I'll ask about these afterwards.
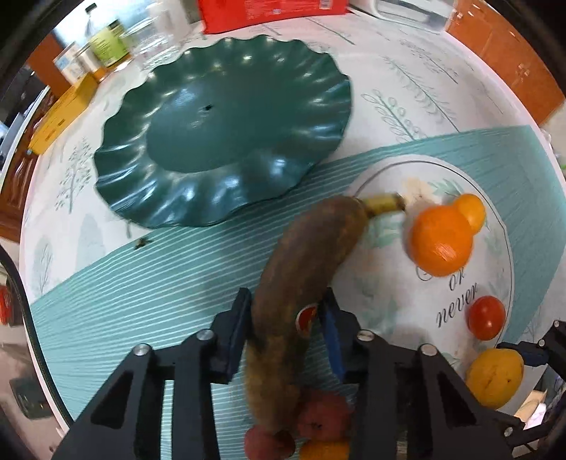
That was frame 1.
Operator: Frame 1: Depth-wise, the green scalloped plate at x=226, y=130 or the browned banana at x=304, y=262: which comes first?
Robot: The browned banana
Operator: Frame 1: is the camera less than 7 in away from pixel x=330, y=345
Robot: Yes
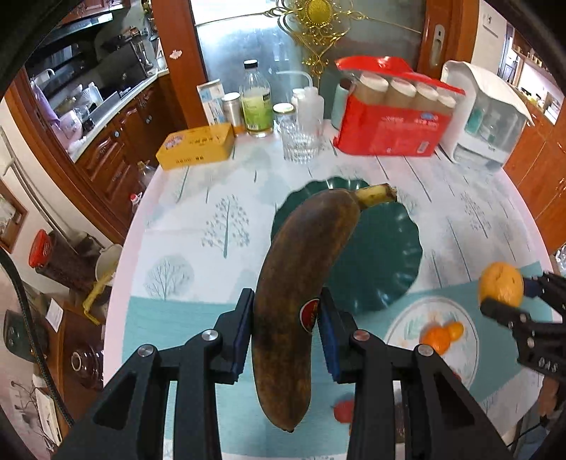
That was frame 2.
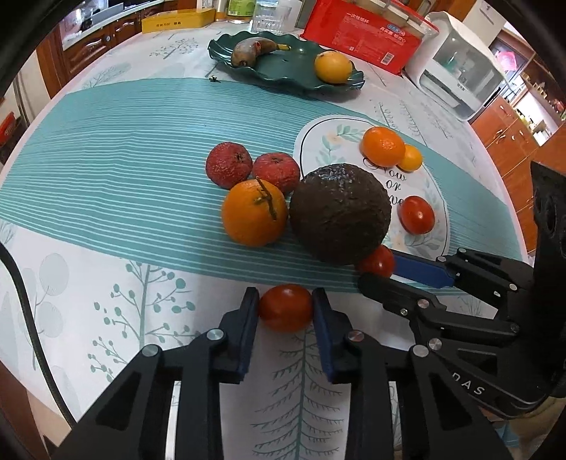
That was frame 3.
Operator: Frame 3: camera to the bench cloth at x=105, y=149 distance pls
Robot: 5.6 in
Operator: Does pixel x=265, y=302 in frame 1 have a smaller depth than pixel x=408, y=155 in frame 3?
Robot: Yes
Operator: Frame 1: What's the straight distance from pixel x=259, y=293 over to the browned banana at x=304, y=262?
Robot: 1.0 in
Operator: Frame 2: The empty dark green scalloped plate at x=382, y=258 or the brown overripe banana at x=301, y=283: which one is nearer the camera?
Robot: The brown overripe banana
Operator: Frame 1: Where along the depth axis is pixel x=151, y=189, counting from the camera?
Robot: 5.4 in
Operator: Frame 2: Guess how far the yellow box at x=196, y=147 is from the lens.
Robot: 17.1 in
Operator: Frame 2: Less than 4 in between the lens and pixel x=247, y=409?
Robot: No
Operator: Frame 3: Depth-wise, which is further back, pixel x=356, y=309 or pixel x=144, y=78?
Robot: Pixel x=144, y=78
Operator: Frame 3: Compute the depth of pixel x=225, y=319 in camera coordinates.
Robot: 3.7 in
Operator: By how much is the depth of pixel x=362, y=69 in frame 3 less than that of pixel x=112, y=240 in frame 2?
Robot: 27.3 in
